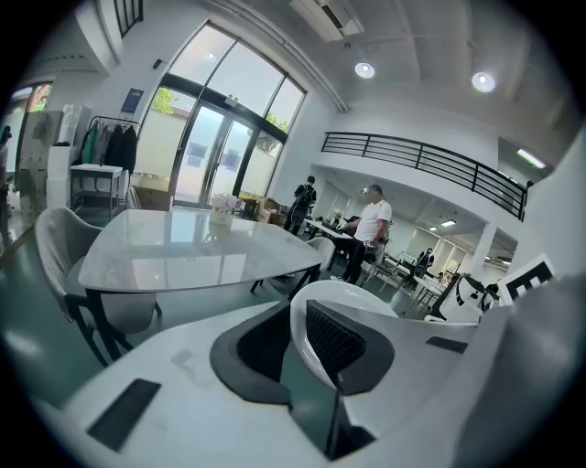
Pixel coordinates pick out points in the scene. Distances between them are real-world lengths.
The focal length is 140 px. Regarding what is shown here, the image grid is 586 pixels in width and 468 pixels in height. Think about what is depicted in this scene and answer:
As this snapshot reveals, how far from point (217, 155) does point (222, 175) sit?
1.555 feet

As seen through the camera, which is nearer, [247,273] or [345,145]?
[247,273]

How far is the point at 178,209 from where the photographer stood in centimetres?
240.4

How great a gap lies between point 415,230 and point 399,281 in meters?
4.105

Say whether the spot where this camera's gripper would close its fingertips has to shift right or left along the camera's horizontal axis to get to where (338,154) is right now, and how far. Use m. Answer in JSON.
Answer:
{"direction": "right", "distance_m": 1.322}

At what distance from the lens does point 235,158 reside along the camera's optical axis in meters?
3.014

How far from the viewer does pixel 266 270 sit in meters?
0.537

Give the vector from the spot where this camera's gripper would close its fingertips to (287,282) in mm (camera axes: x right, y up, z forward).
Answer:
(-69, -296, 837)

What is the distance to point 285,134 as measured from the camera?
3.558 meters

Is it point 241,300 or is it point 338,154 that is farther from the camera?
point 338,154

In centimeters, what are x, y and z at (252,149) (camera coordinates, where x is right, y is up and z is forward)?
(-111.5, 218.2, 315.3)

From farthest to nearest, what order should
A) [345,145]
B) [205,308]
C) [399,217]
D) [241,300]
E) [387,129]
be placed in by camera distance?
[399,217] > [345,145] > [387,129] > [241,300] > [205,308]

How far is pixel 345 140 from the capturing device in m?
3.788

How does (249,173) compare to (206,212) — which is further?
(249,173)

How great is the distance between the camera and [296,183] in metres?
4.347

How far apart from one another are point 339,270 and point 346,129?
437.9 cm

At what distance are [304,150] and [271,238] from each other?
4135 mm

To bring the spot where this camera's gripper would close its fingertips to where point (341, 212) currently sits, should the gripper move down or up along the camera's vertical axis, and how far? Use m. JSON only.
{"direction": "up", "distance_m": 0.412}

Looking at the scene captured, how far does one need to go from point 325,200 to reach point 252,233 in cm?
565.4

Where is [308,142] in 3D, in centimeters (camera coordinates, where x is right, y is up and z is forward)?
(40.0, 294.9, 394.7)

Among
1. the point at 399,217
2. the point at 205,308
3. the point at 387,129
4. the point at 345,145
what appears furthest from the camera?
the point at 399,217

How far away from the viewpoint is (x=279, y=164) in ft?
12.412

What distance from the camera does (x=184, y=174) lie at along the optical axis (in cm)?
237.9

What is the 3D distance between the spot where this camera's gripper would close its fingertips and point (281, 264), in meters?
0.523

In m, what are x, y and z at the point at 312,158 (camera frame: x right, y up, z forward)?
(0.584, 2.587, 4.375)

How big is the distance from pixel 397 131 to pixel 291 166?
3.237 m

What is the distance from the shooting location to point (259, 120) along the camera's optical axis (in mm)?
2880
